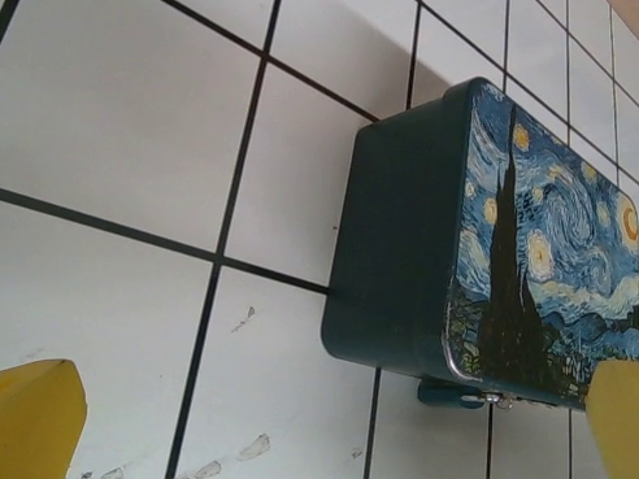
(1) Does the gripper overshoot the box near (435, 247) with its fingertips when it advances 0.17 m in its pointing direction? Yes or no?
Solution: yes
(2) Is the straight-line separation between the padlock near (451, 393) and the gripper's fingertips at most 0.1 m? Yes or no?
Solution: no
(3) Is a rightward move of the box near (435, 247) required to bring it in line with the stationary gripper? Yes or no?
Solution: no
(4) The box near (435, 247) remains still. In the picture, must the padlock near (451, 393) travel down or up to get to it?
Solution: up
